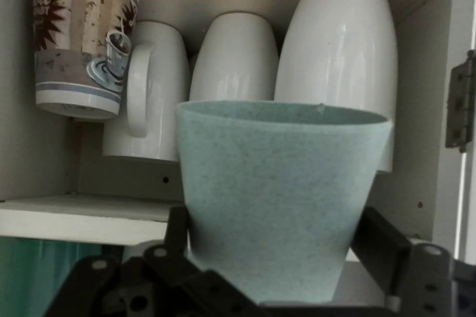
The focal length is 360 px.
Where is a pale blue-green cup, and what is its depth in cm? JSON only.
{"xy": [279, 158], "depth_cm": 11.7}
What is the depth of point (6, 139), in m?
0.302
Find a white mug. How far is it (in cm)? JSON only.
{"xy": [140, 133], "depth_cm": 35.0}
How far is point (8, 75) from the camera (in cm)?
29.8
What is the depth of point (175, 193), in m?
0.460
